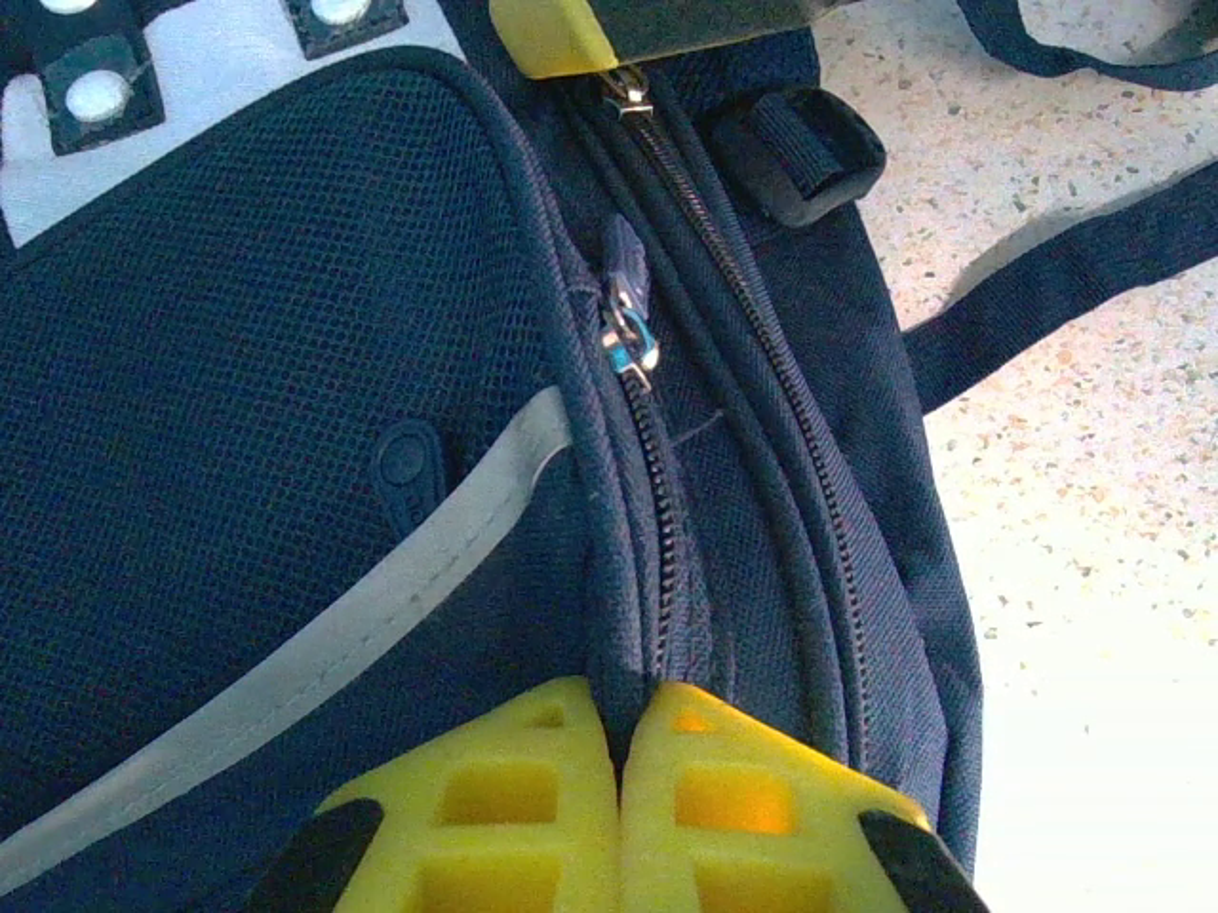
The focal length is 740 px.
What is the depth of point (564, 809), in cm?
6.4
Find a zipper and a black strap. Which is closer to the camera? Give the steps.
Zipper: pixel (628, 341), depth ≈ 10.4 cm
Black strap: pixel (1148, 242), depth ≈ 21.5 cm
Depths: 10.4 < 21.5
Closer to the camera: zipper
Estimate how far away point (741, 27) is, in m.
0.121
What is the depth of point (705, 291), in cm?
13.7
